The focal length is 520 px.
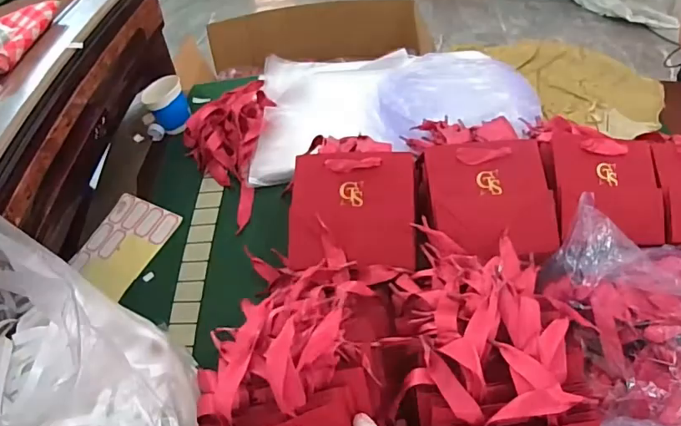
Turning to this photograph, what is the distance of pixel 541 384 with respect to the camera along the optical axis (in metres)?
0.364

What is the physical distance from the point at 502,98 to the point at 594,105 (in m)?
0.178

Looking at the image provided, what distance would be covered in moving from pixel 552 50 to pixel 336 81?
0.464m

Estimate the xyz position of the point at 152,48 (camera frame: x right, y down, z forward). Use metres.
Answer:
(-0.331, -0.296, 0.835)

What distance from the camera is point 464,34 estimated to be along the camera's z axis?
189.5cm

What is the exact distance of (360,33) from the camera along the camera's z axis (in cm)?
126.9

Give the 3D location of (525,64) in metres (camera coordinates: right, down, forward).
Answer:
(0.334, -0.284, 0.888)

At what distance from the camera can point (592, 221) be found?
19.78 inches

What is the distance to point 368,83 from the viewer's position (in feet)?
2.427

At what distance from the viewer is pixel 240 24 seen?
1290 millimetres

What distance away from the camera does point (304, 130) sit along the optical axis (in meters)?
0.755

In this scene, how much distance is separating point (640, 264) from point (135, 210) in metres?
0.669

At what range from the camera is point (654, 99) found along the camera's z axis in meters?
0.783

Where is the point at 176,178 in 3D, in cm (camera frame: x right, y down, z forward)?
(-25.3, -5.7, 76.9)

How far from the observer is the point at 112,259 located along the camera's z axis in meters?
0.682
